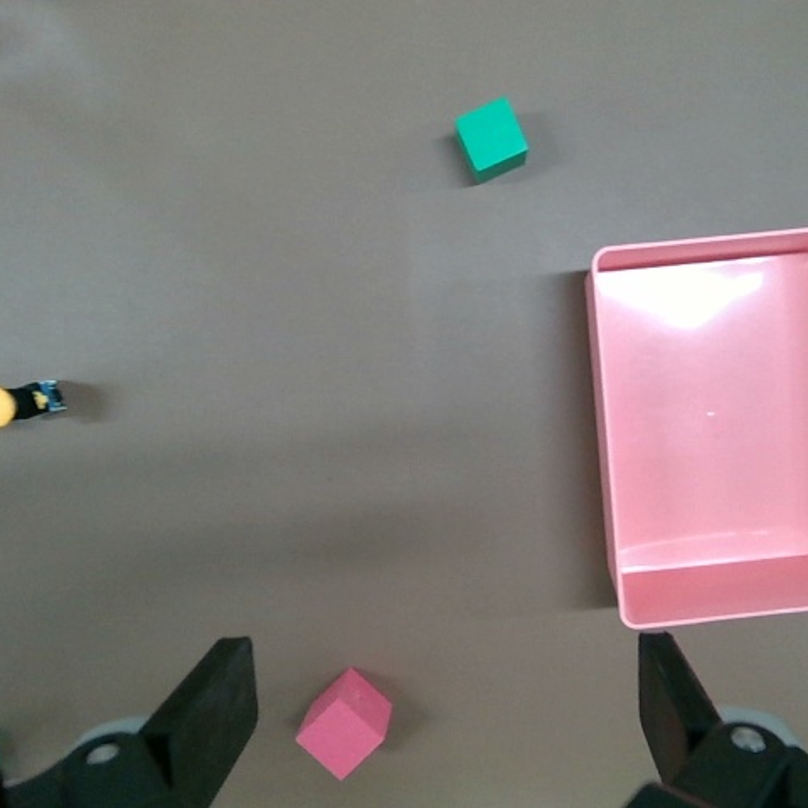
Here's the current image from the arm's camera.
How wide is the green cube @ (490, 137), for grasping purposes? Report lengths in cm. about 6 cm
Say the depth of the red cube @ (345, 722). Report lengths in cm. about 58 cm
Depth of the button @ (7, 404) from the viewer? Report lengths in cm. about 51 cm
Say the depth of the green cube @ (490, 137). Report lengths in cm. about 55 cm
